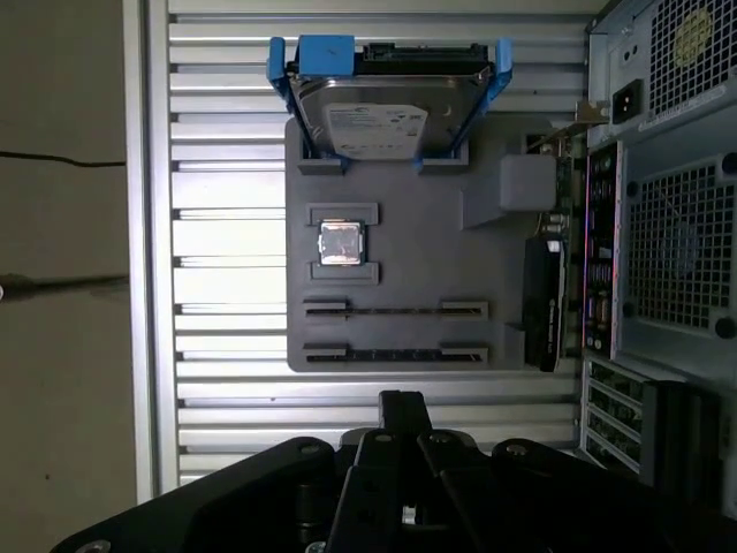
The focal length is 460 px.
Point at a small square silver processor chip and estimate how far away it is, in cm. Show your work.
Location: (341, 236)
Edges: (318, 243), (363, 243)
Size in pixels = 363 - 318 = 45 px
Real size ≈ 3.5 cm
Depth = focal length × real size / size in pixels = 460 × 3.5 / 45 = 35.8 cm
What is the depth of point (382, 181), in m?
0.365
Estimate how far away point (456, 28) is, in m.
0.368
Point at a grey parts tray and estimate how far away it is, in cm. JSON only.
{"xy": [431, 300], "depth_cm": 37.0}
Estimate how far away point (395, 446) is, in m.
0.112
